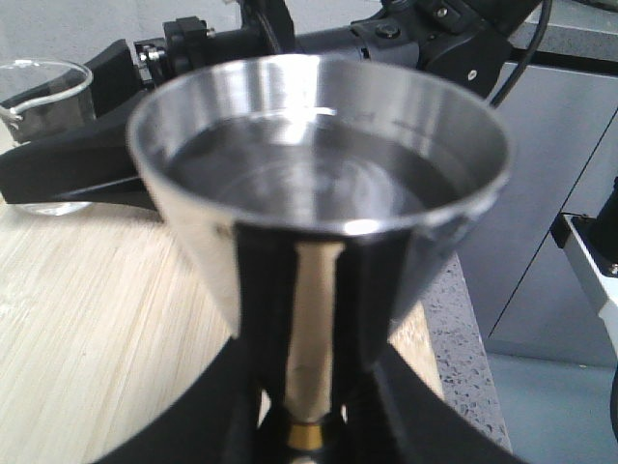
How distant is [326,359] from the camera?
76 mm

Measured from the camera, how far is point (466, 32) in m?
0.25

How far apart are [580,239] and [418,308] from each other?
32.4 cm

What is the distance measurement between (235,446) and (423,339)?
0.14m

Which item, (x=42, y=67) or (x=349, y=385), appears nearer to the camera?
(x=349, y=385)

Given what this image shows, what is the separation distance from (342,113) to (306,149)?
1.1 centimetres

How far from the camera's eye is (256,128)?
3.97 inches

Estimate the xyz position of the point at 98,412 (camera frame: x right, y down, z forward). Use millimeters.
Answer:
(-71, 67, 161)

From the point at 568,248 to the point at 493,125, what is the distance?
45.4cm

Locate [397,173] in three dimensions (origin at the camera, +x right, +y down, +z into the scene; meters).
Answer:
(0.018, -0.008, 0.099)

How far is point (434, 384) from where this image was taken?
0.18 metres

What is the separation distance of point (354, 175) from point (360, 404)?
0.149 ft

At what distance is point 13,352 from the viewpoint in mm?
174

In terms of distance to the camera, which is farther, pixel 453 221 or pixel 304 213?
pixel 304 213

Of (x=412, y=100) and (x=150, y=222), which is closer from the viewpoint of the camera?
(x=412, y=100)

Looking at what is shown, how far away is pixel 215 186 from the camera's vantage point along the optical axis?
0.303ft

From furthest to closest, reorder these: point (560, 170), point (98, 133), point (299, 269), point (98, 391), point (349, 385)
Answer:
1. point (560, 170)
2. point (98, 133)
3. point (98, 391)
4. point (349, 385)
5. point (299, 269)

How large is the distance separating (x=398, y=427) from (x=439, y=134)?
0.175 ft

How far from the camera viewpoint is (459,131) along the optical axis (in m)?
0.09

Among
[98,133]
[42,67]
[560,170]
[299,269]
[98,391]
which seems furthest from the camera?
[560,170]

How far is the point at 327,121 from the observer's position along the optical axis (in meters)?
0.10

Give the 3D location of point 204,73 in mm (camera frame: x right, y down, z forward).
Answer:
(-20, -27, 92)

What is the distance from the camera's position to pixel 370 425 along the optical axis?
82 millimetres
